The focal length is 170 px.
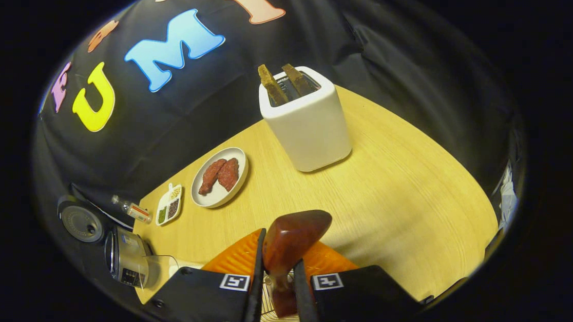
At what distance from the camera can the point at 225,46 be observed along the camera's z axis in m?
0.431

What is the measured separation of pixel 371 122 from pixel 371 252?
28.7 cm

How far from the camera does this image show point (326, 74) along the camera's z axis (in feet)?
2.031

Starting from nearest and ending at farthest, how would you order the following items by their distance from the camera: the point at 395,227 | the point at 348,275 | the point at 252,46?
the point at 348,275 → the point at 395,227 → the point at 252,46

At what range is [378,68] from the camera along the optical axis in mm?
518

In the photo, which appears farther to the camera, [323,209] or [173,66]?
[173,66]

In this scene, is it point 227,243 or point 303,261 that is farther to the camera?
point 227,243

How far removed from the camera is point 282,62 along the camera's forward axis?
54.1cm

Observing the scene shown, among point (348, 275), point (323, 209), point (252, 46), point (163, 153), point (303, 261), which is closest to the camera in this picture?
point (348, 275)

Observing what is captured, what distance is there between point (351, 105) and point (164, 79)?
65.3 centimetres

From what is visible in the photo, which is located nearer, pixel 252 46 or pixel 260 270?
pixel 260 270

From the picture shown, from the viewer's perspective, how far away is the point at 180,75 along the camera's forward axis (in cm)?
43.4

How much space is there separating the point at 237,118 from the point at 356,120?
0.463 metres

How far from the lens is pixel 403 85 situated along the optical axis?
1.563 ft

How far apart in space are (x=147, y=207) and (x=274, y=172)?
2.323 ft

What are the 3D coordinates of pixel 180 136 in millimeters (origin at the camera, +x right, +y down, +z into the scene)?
(-438, -117, 576)

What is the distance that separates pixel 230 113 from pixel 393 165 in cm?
58.6

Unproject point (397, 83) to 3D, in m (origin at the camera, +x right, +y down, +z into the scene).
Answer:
(0.471, -0.364, 0.494)

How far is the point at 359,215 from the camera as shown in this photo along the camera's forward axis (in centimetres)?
21.8

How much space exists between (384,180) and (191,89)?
66.6 centimetres

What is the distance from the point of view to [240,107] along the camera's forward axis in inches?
23.68

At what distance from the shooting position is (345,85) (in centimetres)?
63.9

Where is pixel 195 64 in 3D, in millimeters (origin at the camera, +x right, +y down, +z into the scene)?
(-324, -403, 432)
